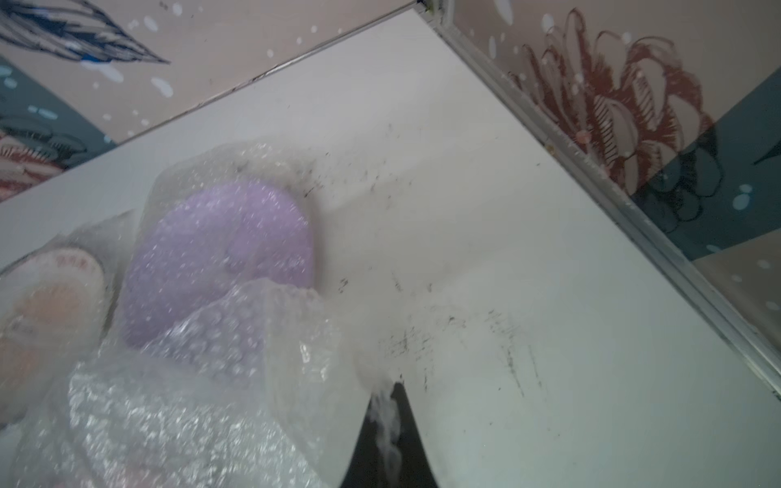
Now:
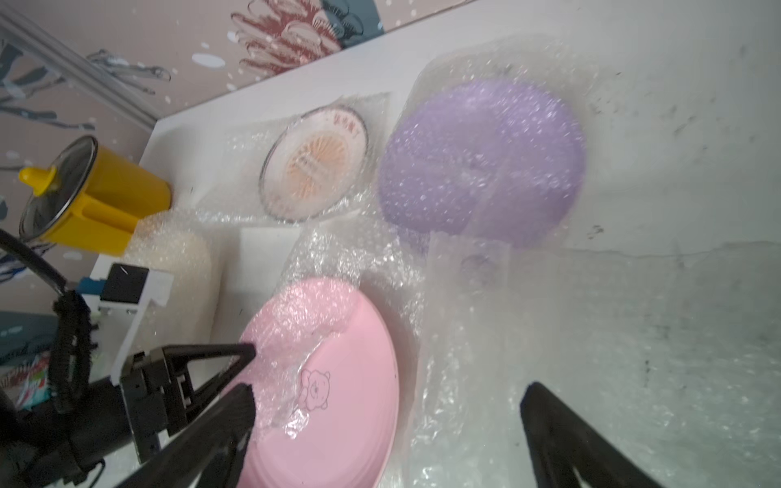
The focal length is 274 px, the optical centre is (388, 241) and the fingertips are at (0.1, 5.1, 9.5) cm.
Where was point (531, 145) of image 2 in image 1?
[271, 233]
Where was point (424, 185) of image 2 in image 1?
[175, 310]
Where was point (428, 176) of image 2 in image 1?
[178, 298]
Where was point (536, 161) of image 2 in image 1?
[276, 247]
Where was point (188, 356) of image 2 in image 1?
out of view
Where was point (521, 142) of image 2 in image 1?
[264, 233]
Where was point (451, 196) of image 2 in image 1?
[207, 311]
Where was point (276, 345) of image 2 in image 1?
out of view
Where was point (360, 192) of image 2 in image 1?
[97, 346]
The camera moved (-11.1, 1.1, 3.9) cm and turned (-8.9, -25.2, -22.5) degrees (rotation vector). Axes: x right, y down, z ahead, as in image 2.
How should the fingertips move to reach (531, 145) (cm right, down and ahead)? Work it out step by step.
Same point in image 1: (271, 233)
Lens distortion: small
With the camera's turn undone = (271, 233) rotated by (8.9, 25.2, 22.5) degrees = (413, 173)
Shift in x = 413 - 531 = -118 px
Pixels from centre = 413 - 388 = 25 px
Depth = (focal length * move right - pixels from centre * move ahead) / shift = (274 * (-11.1) - 25 * 3.9) / (-118) = (-3041.4 - 97.5) / (-118) = -3138.9 / (-118) = 26.6 cm
Right of the camera ≈ 14.0 cm
Down from the camera ≈ -8.7 cm
Offset = (right, down, depth) - fingertips = (14.0, -8.7, 26.6) - (0.1, 5.1, 9.5) = (13.9, -13.8, 17.1) cm
If I closed now, would that point be between the fingertips? no
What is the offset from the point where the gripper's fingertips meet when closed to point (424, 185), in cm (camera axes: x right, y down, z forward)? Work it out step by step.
Same point in image 1: (175, 310)
Lens distortion: small
With the camera's turn undone = (175, 310) rotated by (8.9, 25.2, 22.5) degrees = (325, 209)
Shift in x = 325 - 424 = -99 px
Pixels from centre = 325 - 388 = -63 px
Depth = (focal length * move right - pixels from centre * move ahead) / shift = (274 * (-11.1) - (-63) * 3.9) / (-99) = (-3041.4 - (-245.7)) / (-99) = -2795.7 / (-99) = 28.2 cm
Right of the camera ≈ 3.8 cm
Down from the camera ≈ -5.4 cm
Offset = (right, down, depth) - fingertips = (3.8, -5.4, 28.2) - (0.1, 5.1, 9.5) = (3.7, -10.5, 18.7) cm
If I closed now, would that point be between the fingertips? no
